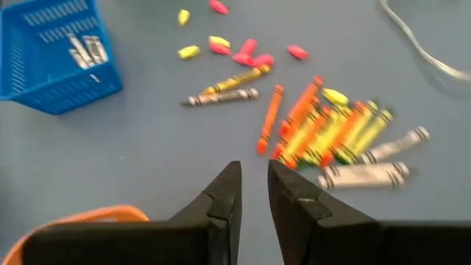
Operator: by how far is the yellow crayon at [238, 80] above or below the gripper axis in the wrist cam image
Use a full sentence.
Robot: To line the gripper up with the yellow crayon at [238, 80] in its own frame, it must move 11 mm up.
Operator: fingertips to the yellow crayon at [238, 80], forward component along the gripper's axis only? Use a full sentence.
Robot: In the pointing direction, the distance still to close between the jaws and the yellow crayon at [238, 80] is 196 mm.
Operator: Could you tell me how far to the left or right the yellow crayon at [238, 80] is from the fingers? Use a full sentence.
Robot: In the left-right direction, the yellow crayon at [238, 80] is displaced from the claw by 8 mm to the left.
